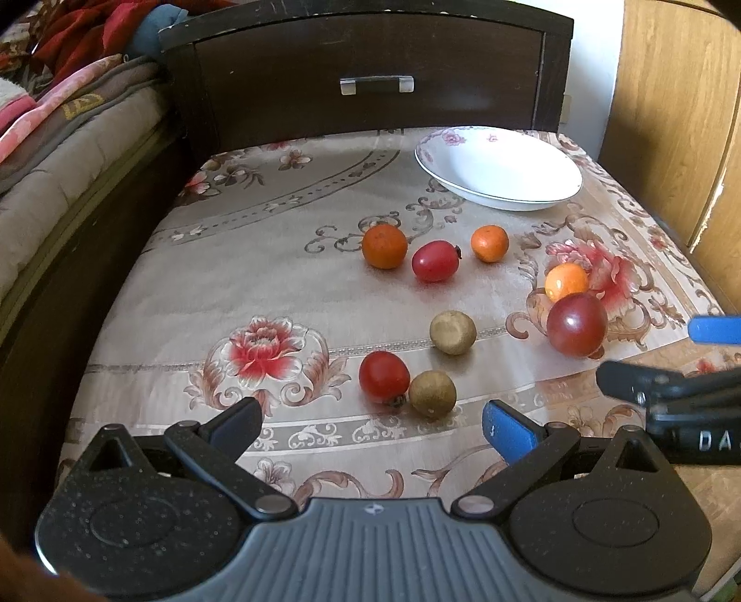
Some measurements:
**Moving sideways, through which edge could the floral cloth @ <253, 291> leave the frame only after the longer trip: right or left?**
right

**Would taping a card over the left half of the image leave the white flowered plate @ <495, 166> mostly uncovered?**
yes

